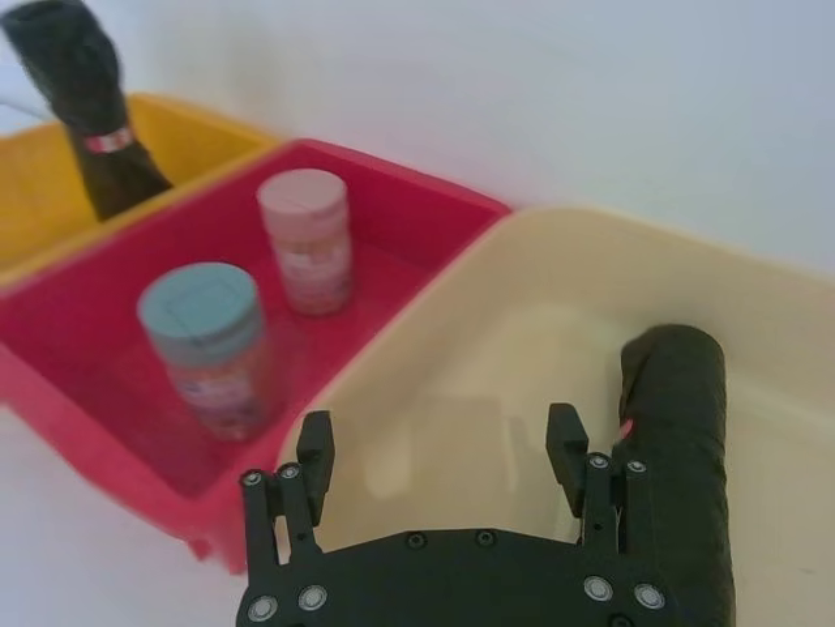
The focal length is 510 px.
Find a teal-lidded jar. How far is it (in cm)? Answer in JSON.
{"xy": [201, 312], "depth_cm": 21.9}
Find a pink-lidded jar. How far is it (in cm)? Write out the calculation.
Location: (303, 201)
Endpoints: (296, 170), (331, 311)
Size in pixels = sqrt((331 - 296)**2 + (311 - 170)**2) = 145 px
Actual size ~ 8.9 cm
Distance = focal length * actual size / size in pixels = 510 * 8.9 / 145 = 31.3 cm
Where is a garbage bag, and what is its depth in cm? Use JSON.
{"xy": [65, 51], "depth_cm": 27.8}
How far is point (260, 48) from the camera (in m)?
0.362
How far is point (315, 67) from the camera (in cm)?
34.8
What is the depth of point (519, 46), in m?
0.275
